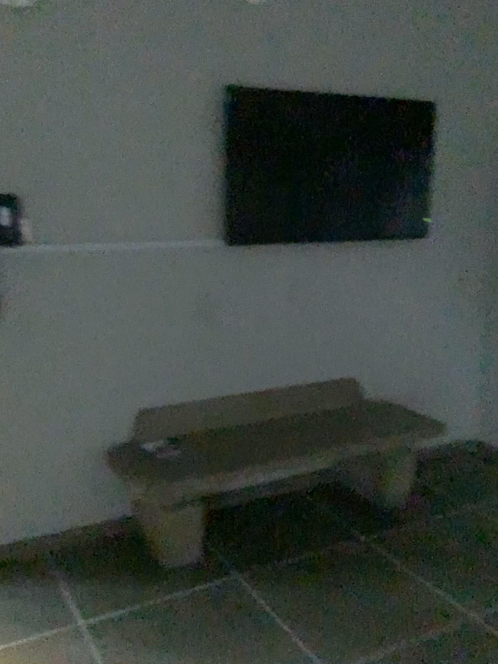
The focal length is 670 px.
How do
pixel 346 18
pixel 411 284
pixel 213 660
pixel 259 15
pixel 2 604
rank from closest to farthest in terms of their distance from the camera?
pixel 213 660
pixel 2 604
pixel 259 15
pixel 346 18
pixel 411 284

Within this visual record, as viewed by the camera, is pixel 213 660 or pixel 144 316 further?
pixel 144 316

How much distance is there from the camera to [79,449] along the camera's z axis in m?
3.13

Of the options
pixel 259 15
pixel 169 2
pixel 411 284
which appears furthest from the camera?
pixel 411 284

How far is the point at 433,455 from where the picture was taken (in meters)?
4.21

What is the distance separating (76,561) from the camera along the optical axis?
3012 millimetres

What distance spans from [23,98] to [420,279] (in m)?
2.36

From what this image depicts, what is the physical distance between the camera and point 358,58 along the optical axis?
3447mm

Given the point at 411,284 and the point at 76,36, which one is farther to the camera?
the point at 411,284

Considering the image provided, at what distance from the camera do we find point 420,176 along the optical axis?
3693mm

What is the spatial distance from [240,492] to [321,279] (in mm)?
1241

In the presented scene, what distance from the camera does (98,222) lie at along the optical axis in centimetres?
297

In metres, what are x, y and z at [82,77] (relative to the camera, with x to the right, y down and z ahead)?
(-0.71, -1.08, 2.82)

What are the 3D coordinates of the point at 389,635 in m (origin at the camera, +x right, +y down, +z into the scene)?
(0.53, 1.15, 2.56)

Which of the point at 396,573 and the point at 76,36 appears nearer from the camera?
the point at 76,36

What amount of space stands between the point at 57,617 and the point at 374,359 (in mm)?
2167

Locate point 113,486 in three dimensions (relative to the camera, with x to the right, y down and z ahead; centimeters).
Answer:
(-66, 75, 323)

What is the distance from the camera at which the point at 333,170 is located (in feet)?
11.2

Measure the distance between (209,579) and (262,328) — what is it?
49.9 inches

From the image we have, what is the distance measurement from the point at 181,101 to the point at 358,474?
212 centimetres

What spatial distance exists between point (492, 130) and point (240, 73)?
1.68 m

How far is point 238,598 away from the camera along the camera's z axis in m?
2.77

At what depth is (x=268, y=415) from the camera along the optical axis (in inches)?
138
